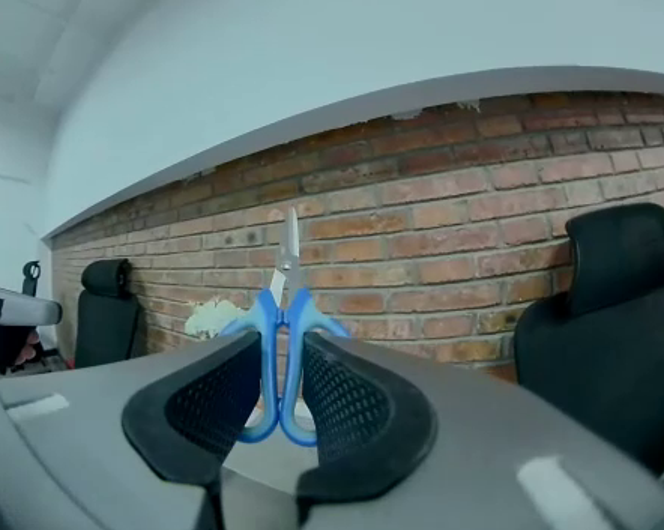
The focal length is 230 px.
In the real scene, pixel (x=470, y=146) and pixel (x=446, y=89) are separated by 13.7 cm, point to point.
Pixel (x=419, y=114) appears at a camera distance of 44.9 cm.
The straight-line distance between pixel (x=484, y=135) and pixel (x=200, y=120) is 69.8 cm.
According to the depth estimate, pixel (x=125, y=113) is 57.3 cm from the camera.
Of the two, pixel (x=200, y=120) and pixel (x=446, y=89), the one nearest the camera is pixel (x=446, y=89).
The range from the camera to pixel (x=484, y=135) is 41.8 cm.
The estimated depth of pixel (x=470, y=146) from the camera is 42.9 cm.
